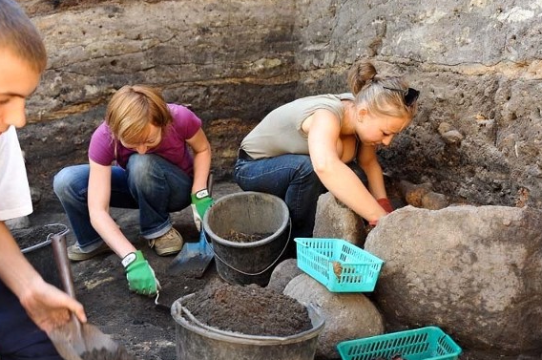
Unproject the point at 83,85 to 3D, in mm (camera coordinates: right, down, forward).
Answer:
(-1144, -576, 3608)

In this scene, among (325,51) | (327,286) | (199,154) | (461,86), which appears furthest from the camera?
(325,51)

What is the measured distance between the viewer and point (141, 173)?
9.54 ft

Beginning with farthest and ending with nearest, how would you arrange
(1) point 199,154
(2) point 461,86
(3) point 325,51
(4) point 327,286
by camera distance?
1. (3) point 325,51
2. (1) point 199,154
3. (2) point 461,86
4. (4) point 327,286

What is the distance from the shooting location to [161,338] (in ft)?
7.66

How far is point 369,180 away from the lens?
2863 millimetres

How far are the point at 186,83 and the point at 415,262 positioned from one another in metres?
2.27

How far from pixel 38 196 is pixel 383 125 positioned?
2175 mm

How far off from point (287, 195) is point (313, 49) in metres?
1.40

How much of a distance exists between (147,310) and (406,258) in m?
1.14

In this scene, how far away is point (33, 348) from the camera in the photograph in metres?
1.49

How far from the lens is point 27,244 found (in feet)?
8.38

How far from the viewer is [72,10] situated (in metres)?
3.56

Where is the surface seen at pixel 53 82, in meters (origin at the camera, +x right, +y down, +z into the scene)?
(-1.30, -0.58, 3.53)

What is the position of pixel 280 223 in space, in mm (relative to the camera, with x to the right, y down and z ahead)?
(43, 211, 2860)

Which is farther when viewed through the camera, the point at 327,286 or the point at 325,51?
the point at 325,51

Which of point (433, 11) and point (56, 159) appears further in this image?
point (56, 159)

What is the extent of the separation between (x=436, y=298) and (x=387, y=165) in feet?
3.74

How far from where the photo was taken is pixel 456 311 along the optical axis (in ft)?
6.78

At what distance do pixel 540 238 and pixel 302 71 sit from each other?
234cm

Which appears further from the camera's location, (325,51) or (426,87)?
(325,51)

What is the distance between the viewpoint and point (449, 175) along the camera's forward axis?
2.70 meters

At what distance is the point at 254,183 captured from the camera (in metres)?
2.97
